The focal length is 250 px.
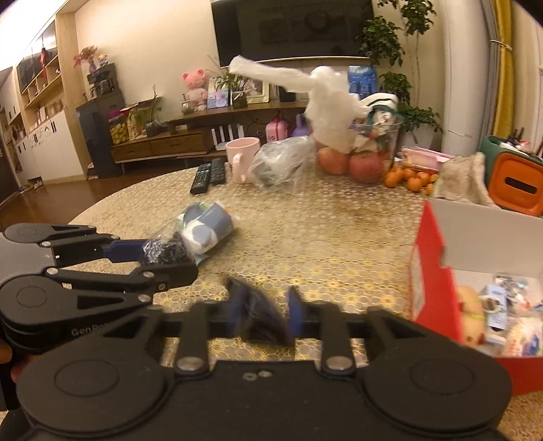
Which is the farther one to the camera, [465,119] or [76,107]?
[76,107]

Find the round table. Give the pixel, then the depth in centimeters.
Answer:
(322,237), 39.8 centimeters

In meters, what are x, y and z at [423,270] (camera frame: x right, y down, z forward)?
(0.176, 0.044, 0.242)

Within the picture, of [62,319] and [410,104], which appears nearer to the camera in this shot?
[62,319]

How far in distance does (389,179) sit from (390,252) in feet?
0.728

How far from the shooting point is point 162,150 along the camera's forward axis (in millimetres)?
1965

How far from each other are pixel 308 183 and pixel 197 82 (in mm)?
1828

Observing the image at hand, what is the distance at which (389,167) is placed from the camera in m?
0.523

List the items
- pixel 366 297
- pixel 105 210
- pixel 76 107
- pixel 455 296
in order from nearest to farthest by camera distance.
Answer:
pixel 455 296 < pixel 366 297 < pixel 105 210 < pixel 76 107

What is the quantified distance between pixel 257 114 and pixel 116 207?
1536mm

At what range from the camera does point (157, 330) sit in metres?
0.074

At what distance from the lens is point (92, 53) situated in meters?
1.712

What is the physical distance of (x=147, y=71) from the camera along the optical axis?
6.080 feet

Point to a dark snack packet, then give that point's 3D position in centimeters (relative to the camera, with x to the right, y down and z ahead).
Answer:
(259, 317), at (-0.4, 4.3, 12.3)

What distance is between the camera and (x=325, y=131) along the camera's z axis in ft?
1.579

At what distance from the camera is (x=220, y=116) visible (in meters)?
1.821

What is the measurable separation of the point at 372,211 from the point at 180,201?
16.37 inches

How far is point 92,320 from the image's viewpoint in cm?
8.5

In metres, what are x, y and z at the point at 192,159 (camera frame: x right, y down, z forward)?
(-0.619, -0.596, 1.987)
